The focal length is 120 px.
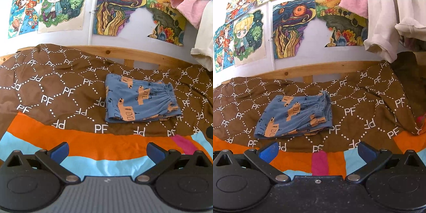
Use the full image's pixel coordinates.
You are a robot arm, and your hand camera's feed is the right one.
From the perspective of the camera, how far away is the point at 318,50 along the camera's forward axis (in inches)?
23.82

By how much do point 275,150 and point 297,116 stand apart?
0.225m

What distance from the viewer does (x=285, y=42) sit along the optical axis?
1.957ft

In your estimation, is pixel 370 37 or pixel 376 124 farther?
pixel 370 37

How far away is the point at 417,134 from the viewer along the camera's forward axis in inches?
7.72

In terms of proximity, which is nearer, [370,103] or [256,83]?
[370,103]

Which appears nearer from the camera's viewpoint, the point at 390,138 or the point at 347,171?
the point at 347,171

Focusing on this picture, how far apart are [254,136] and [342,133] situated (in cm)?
25.0

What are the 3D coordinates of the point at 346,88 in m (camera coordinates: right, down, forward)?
(0.112, -0.072, 0.490)

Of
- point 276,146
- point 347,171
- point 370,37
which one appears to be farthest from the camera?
point 370,37

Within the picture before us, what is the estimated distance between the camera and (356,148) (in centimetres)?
25.8

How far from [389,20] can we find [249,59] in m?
0.748

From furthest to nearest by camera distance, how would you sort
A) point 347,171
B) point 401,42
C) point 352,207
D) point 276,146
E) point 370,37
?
point 401,42
point 370,37
point 347,171
point 276,146
point 352,207

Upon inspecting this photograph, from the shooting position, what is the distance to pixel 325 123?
308mm

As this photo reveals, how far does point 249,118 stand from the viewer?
0.389 metres

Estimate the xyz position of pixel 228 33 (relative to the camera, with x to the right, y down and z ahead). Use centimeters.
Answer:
(-64.9, -54.0, 57.4)

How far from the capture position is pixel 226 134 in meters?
0.327

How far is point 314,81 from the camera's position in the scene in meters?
0.600

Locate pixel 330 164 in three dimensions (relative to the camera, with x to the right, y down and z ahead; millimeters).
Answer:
(22, 113, 219)

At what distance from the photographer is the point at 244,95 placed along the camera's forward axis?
0.469m

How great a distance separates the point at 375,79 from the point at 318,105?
0.249 m

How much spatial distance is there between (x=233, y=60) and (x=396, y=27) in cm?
89.5

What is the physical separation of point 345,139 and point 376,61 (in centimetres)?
44.7
